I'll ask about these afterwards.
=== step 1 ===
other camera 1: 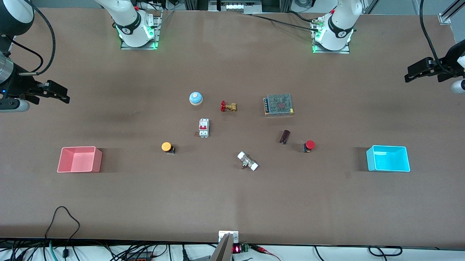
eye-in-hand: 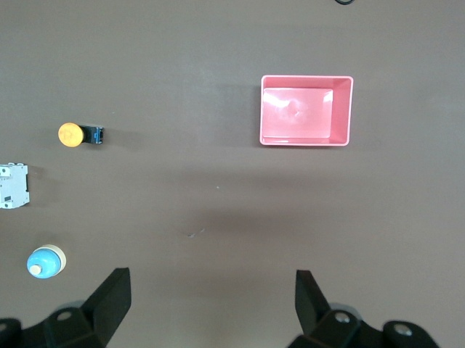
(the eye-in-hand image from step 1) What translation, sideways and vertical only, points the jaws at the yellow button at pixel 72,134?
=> Left: 0.246 m / up: 0.091 m
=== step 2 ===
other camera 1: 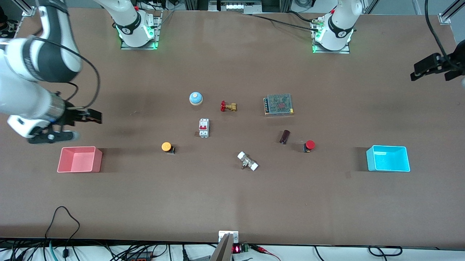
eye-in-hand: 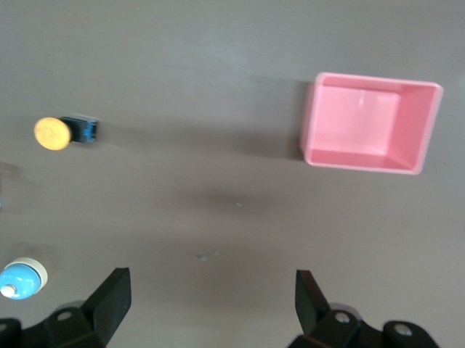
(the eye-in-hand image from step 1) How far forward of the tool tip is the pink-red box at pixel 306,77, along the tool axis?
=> 0.304 m
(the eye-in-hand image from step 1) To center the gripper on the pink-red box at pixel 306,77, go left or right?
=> Right
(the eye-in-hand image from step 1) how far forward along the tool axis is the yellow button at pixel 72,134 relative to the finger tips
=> 0.298 m
